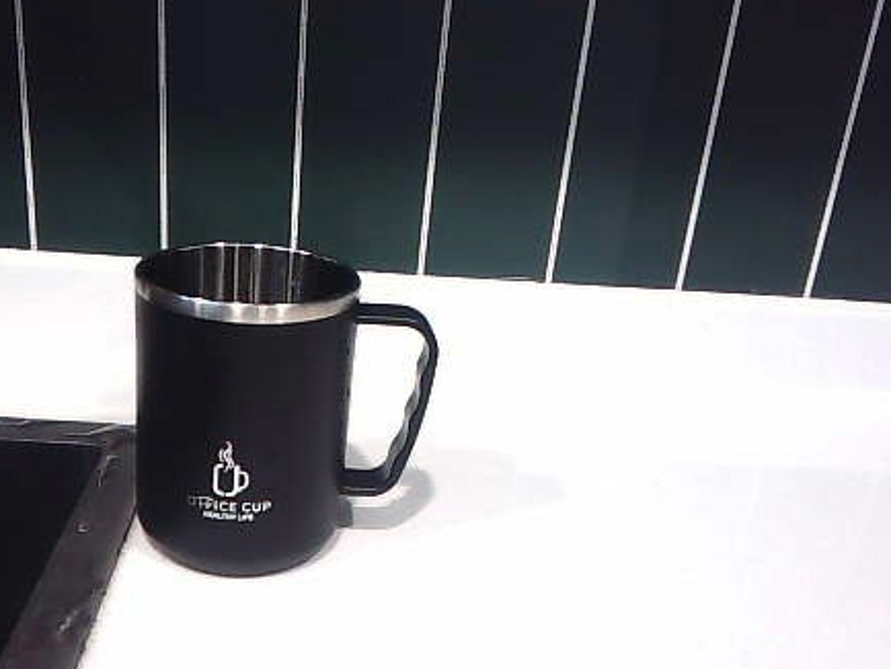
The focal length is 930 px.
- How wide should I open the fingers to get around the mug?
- It's about 111 mm across.
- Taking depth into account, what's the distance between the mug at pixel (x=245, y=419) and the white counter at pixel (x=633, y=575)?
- Around 171 mm, point to point.
